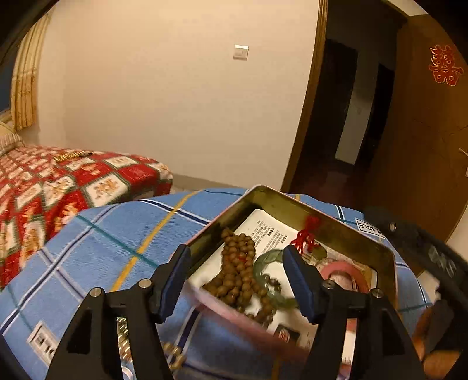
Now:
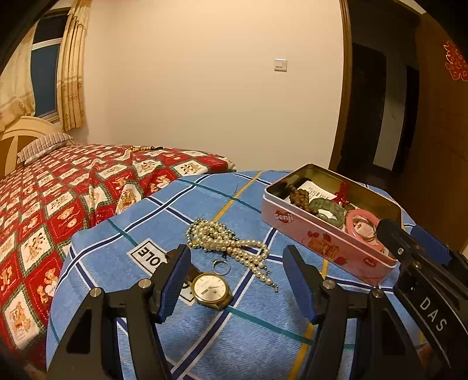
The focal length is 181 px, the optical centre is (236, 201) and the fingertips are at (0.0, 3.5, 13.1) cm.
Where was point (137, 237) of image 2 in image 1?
[31, 318]
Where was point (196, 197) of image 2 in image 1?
[90, 251]
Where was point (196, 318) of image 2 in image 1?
out of view
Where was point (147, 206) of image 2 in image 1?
[38, 265]
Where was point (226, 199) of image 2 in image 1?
[127, 256]
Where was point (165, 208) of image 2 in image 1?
[55, 270]
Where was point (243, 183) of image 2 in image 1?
[157, 220]
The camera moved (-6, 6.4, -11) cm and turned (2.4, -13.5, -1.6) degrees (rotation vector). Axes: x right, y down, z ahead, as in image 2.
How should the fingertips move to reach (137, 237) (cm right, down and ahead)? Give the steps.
In image 1: (31, 318)
Lens distortion: too large to triangulate
Depth by eye ≈ 19.8 cm
Right of the camera ≈ -12.3 cm
Down from the camera ≈ 4.4 cm
Offset = (right, down, depth) − fingertips = (-12.3, 4.4, 19.8) − (0.0, 3.5, 13.1) = (-12.3, 0.9, 6.7) cm
Between the fingers? no
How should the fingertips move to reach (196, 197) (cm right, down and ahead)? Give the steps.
In image 1: (90, 251)
Lens distortion: too large to triangulate
Depth by eye ≈ 28.6 cm
Right of the camera = (x − centre x) × depth ÷ focal length = (196 − 236) × 28.6 ÷ 181 = -6.3 cm
Down from the camera = (y − centre y) × depth ÷ focal length = (197 − 201) × 28.6 ÷ 181 = -0.6 cm
Offset = (right, down, depth) − fingertips = (-6.3, -0.6, 28.6) − (0.0, 3.5, 13.1) = (-6.3, -4.1, 15.5) cm
Between the fingers? no
